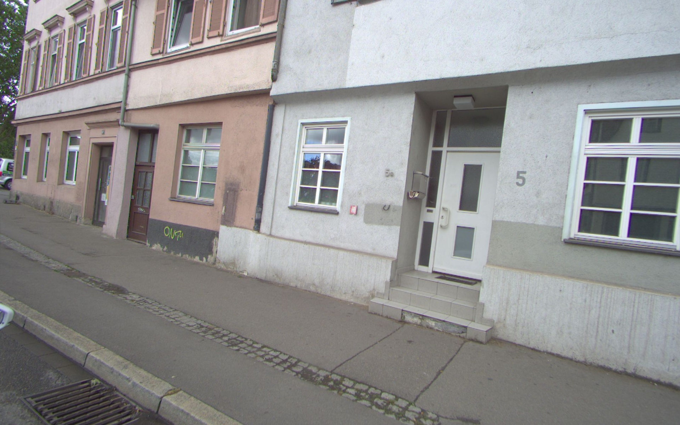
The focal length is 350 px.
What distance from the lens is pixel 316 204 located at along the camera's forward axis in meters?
6.65

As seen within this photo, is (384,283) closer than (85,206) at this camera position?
Yes

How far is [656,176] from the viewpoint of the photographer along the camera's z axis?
4103 mm

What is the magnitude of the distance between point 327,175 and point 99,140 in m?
8.30

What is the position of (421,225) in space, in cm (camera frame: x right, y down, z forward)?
(146, 6, 636)

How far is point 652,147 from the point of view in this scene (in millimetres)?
4095

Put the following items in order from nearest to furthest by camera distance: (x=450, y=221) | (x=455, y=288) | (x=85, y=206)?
(x=455, y=288), (x=450, y=221), (x=85, y=206)

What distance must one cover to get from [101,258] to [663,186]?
9.43 meters

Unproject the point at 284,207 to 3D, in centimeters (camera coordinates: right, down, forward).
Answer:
(-113, -28, 696)

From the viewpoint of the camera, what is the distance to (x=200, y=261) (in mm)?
7990

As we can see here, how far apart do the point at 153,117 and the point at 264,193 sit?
448 cm

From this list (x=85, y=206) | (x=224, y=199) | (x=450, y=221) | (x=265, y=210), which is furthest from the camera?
(x=85, y=206)

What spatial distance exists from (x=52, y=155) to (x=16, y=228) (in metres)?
5.10

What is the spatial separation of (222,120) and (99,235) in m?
5.22

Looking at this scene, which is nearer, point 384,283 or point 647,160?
point 647,160

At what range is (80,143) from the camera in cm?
1155

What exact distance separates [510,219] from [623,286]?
1432 millimetres

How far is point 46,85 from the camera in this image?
1368 centimetres

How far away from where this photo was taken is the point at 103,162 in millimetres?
11104

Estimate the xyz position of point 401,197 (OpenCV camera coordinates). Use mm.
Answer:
(973, -378, 5638)

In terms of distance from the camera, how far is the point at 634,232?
13.7ft

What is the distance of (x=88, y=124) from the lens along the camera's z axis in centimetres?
1089

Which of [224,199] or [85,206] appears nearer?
[224,199]
